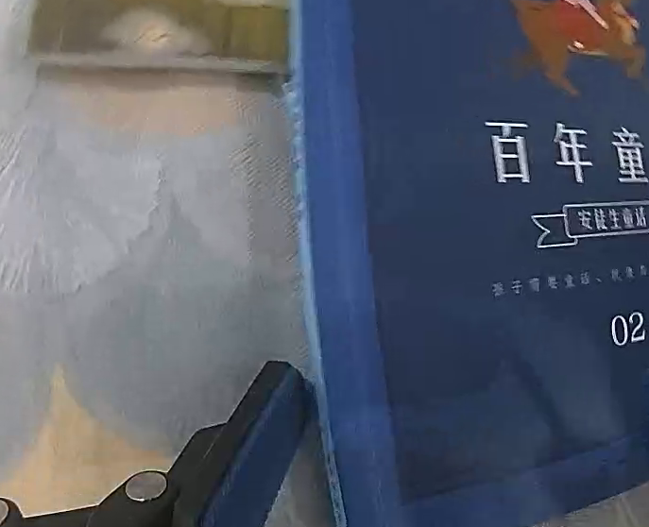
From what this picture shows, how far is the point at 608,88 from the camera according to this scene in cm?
14.5

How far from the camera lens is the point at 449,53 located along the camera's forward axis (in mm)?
135

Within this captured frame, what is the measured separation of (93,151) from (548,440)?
0.123 meters

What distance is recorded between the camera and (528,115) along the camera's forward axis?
0.138m

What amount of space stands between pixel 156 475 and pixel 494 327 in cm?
8.1

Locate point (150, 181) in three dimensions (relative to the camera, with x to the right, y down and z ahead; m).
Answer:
(-0.038, -0.017, 0.122)

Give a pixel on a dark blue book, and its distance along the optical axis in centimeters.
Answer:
(540, 119), 13.9 centimeters

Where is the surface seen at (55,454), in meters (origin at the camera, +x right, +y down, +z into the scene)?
(-0.057, 0.039, 0.106)

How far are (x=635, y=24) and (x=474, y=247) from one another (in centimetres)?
9.7

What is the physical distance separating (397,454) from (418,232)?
0.160 feet

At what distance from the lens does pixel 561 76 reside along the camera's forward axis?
0.142 m

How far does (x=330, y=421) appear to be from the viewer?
0.383 feet

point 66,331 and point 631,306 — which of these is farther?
point 631,306

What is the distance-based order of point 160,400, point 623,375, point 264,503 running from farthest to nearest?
point 623,375 > point 160,400 > point 264,503

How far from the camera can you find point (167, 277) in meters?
0.119

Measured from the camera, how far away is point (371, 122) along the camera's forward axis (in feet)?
0.420

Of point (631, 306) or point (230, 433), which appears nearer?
point (230, 433)

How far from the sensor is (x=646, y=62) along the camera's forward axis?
15.1 centimetres
